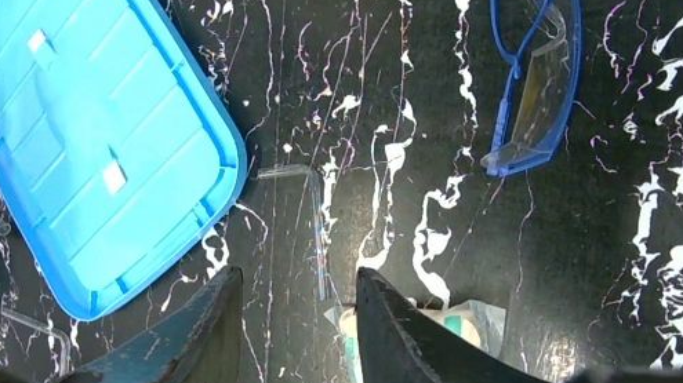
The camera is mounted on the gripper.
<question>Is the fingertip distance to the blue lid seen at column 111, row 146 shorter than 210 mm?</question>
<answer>nope</answer>
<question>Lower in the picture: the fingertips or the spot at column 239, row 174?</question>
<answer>the fingertips</answer>
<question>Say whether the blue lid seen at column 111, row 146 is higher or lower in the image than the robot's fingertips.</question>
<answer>higher</answer>
